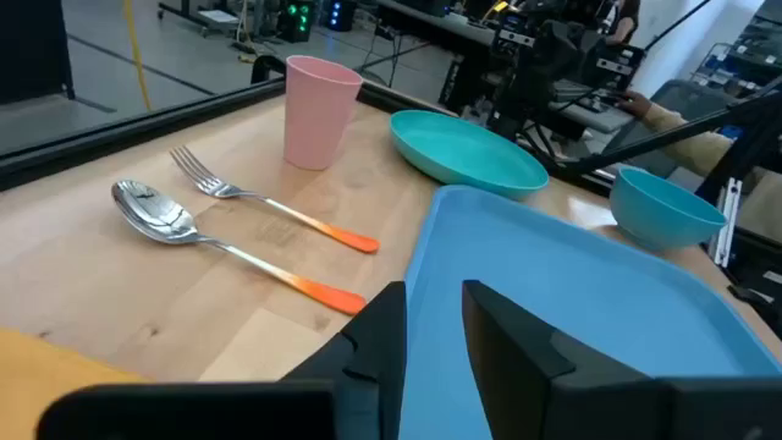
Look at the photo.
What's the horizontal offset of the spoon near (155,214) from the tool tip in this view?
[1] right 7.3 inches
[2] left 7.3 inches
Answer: [2]
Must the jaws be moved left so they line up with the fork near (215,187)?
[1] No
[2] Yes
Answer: [2]
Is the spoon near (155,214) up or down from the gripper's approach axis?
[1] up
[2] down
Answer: [2]
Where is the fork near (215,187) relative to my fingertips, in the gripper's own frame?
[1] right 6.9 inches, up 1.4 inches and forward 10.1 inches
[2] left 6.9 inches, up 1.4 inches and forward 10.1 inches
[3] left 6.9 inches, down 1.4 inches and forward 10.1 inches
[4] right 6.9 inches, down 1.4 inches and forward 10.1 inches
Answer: [3]
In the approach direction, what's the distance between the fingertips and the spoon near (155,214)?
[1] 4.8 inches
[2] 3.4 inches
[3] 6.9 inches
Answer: [3]
